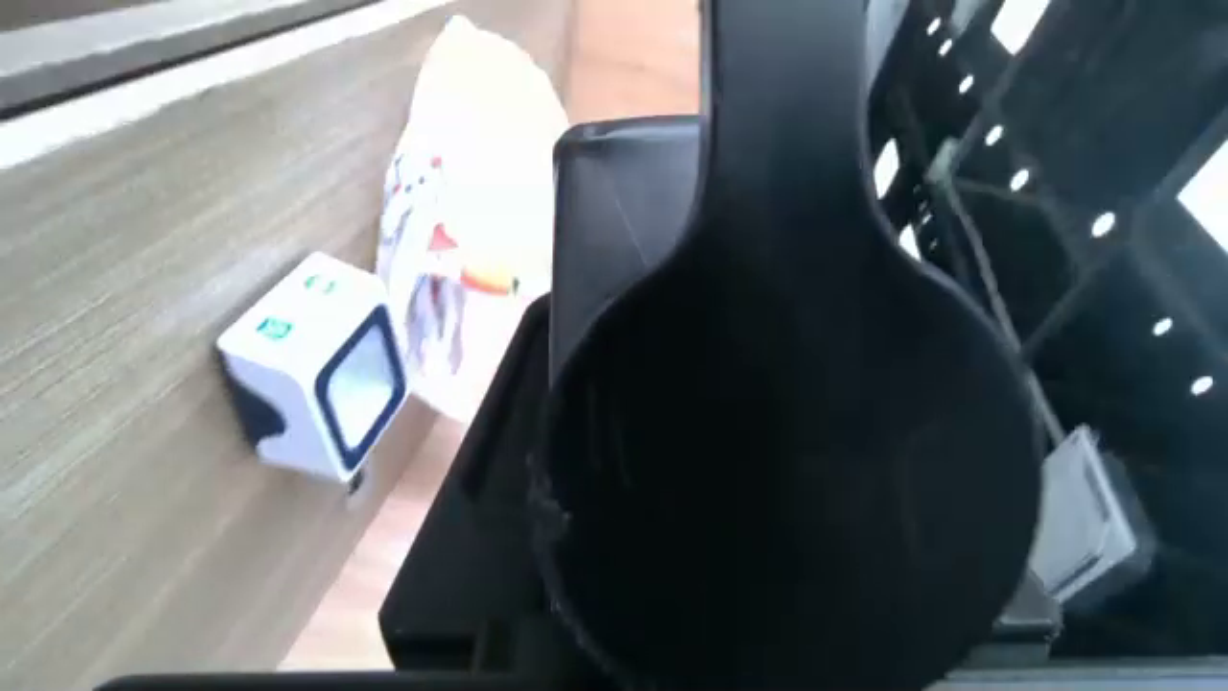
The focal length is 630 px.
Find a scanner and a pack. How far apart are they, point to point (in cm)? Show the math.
Scanner: pixel (317, 365), depth ≈ 35.6 cm
Pack: pixel (471, 202), depth ≈ 49.6 cm
Difference in the image plane ≈ 13.6 cm
Depth difference = 49.6 - 35.6 = 14.0 cm
Straight-line distance = √(difference in the image plane² + depth difference²) = √(13.6² + 14.0²) = 19.5 cm
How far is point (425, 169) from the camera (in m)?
0.461
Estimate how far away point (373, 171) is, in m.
0.459
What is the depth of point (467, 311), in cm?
55.6
